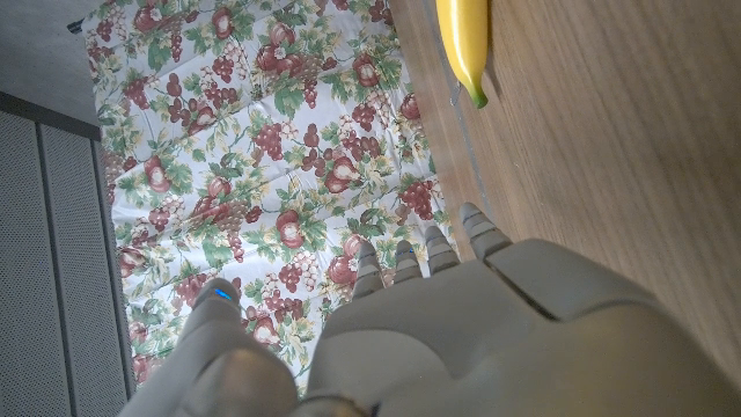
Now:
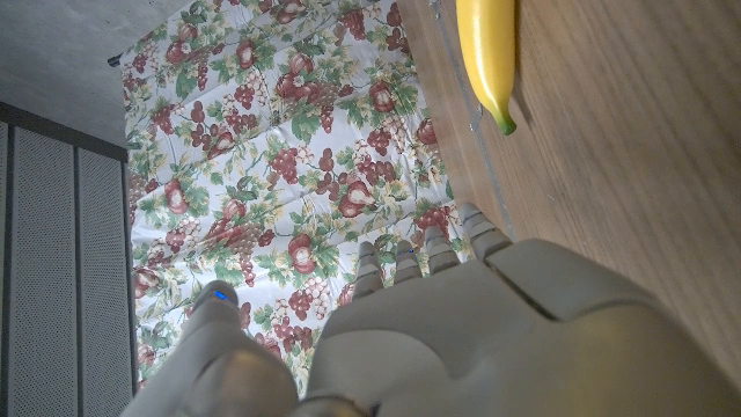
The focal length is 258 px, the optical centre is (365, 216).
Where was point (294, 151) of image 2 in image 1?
[278, 126]
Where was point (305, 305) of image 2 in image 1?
[294, 278]
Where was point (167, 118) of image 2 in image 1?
[141, 92]
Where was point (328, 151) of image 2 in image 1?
[313, 126]
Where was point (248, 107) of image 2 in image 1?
[227, 80]
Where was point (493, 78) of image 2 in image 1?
[468, 54]
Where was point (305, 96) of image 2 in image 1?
[287, 69]
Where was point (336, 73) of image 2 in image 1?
[318, 45]
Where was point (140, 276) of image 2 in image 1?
[125, 255]
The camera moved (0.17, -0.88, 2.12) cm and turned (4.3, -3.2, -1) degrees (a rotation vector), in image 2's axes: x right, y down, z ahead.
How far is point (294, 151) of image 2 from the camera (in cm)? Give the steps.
In image 1: (278, 126)
Lens distortion: small, but non-square pixels can throw off triangulation
Depth ≈ 68.8 cm
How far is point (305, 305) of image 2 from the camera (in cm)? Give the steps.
In image 1: (294, 278)
Lens distortion: small
Without the rotation = (294, 278) rotated by (-4.3, 3.2, 1) degrees = (307, 297)
Parallax in y = 297 − 305 = -8 px, too small to triangulate
Depth ≈ 61.3 cm
